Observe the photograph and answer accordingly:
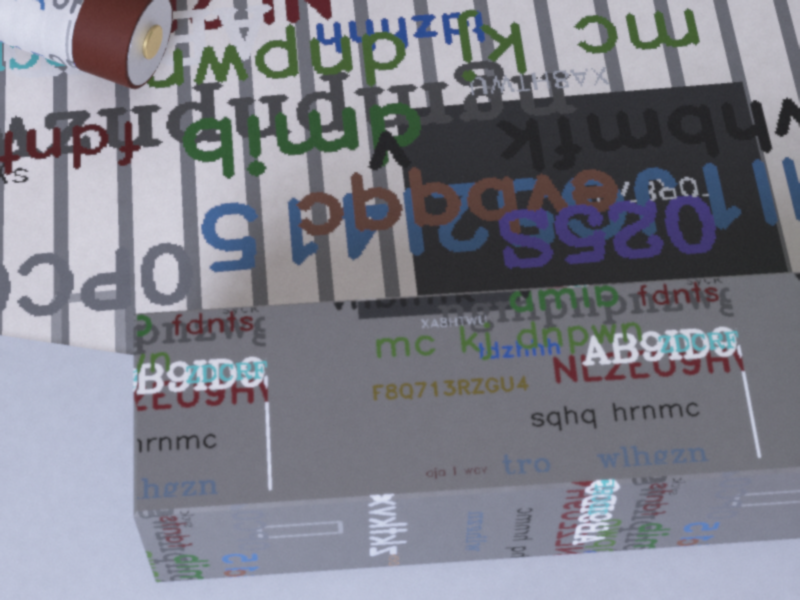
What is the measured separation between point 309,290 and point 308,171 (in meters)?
0.035

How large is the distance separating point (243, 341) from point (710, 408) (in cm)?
9.9

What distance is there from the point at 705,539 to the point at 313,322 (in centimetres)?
10.0

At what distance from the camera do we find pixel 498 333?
37.5 centimetres

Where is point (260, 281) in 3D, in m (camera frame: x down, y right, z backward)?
(-0.004, -0.034, -0.427)

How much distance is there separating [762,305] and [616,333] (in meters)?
0.033

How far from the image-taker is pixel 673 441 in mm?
362

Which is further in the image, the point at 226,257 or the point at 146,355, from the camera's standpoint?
the point at 226,257

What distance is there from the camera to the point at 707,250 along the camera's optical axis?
1.416ft

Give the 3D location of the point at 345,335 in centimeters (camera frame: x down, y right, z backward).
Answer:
(0.8, -1.2, -37.5)

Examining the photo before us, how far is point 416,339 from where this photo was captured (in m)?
0.374

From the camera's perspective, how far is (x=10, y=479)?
1.315ft

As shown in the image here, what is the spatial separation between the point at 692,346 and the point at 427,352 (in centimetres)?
5.6

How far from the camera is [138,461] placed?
36.0 cm

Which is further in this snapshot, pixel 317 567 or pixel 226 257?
pixel 226 257

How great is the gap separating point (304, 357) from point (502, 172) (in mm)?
95

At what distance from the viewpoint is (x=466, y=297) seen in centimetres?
37.9

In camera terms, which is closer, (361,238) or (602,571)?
(602,571)

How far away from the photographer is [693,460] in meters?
0.360

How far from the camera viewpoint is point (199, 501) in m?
0.356

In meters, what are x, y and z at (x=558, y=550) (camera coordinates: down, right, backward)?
(0.055, 0.035, -0.389)
